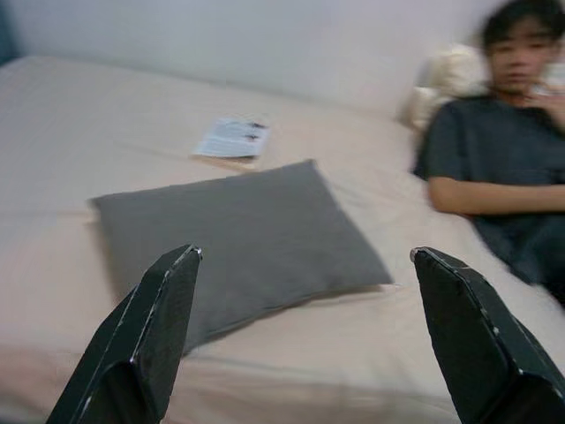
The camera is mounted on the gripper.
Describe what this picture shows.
A gripper's two dark fingers point toward a grey pillow on a bed with pale sheets, with a printed paper or booklet behind it and a dark-haired person in a dark shirt reclining at the right.

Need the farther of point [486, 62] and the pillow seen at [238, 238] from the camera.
Point [486, 62].

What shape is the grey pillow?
Roughly rectangular

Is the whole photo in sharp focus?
No, the photo is blurry in the background, while the dark gripper fingers in front look sharper.

